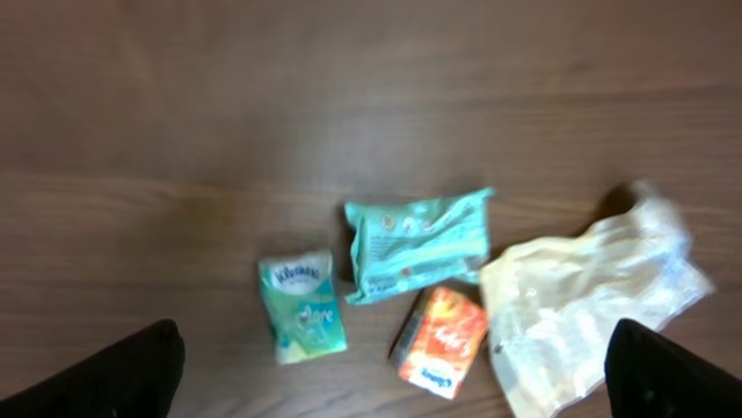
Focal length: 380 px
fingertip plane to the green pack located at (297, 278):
14.1 centimeters.
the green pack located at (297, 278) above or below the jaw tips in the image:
Above.
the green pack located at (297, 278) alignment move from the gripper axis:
5.1 centimeters to the left; 8.3 centimeters down.
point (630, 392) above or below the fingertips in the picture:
Below.
